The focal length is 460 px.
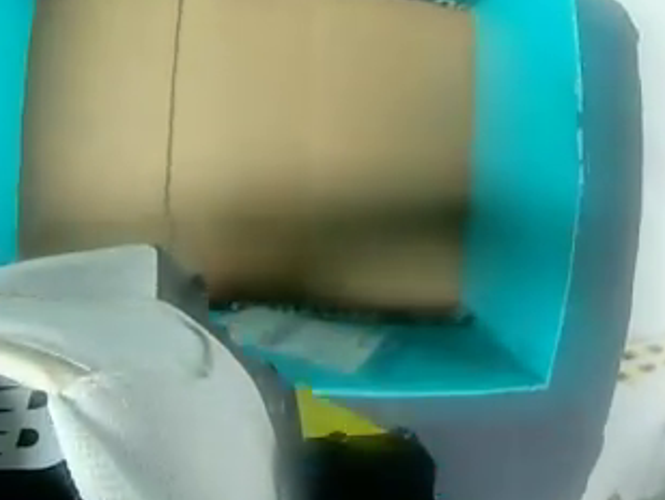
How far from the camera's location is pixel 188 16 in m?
0.322

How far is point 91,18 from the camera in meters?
0.308

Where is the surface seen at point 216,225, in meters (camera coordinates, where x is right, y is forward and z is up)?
(-0.093, 0.357, 0.020)

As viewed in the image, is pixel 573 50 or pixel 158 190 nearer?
pixel 573 50

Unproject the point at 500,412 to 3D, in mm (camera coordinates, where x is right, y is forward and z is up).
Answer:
(180, 435, -170)

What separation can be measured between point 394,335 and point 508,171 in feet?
0.479

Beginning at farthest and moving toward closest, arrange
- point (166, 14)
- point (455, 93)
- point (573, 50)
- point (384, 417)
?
point (384, 417) → point (455, 93) → point (166, 14) → point (573, 50)

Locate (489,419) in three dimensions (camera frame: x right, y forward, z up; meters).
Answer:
(0.168, 0.434, -0.176)

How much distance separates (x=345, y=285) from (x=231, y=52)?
8.35 inches

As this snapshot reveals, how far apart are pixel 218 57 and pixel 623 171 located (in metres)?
0.414

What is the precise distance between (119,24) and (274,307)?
0.270 metres

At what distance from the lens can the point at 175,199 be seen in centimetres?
34.9

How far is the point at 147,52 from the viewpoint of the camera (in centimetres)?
32.3

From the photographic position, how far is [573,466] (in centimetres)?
47.1

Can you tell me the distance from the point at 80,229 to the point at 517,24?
0.383 metres

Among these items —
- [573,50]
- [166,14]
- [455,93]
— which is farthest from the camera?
[455,93]

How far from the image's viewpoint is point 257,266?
0.366m

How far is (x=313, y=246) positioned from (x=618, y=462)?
74.16 inches

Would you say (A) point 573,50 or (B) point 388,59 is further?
(B) point 388,59

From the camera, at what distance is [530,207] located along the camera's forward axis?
0.286 m

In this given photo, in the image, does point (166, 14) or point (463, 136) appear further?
point (463, 136)

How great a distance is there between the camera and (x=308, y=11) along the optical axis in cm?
33.5

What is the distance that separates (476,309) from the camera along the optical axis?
0.361m
